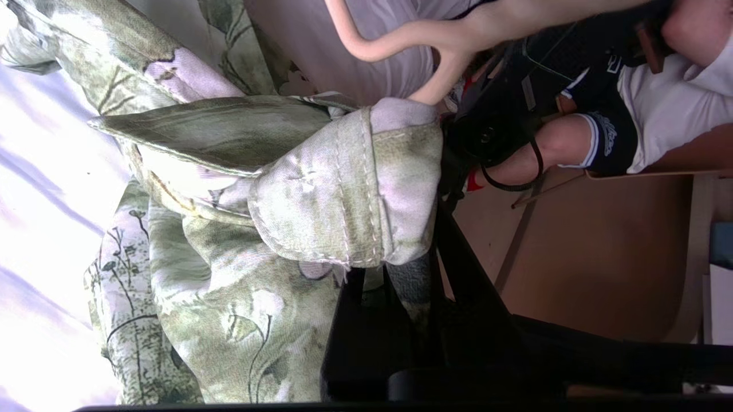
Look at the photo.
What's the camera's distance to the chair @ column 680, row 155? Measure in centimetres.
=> 107.1 cm
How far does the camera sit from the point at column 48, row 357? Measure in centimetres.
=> 27.8 cm
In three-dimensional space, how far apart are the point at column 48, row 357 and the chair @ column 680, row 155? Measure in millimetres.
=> 1442 mm
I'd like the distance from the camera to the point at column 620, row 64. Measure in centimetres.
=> 101.3 cm
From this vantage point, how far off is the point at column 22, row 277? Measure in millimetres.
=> 277 mm
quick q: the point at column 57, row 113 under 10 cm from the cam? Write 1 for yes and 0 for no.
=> 0
